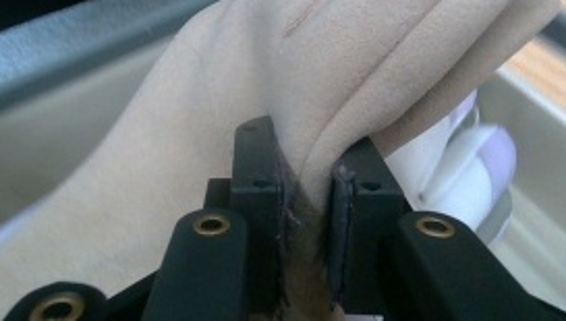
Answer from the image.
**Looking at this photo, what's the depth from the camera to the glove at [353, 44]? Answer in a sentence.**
Relative to the camera, the glove at [353, 44] sits at a depth of 83 mm.

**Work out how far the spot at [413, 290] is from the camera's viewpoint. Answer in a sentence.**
From where the picture was taken, the spot at [413, 290] is about 63 mm away.

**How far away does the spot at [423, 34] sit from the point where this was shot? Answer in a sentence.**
The distance between the lens and the spot at [423, 34] is 83 mm.

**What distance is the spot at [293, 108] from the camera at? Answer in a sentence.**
Measured from the camera, the spot at [293, 108] is 88 mm away.

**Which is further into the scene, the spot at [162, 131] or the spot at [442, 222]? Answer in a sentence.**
Between the spot at [162, 131] and the spot at [442, 222], the one lying at greater depth is the spot at [162, 131].

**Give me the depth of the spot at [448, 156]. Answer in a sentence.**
From the lens, the spot at [448, 156] is about 166 mm away.

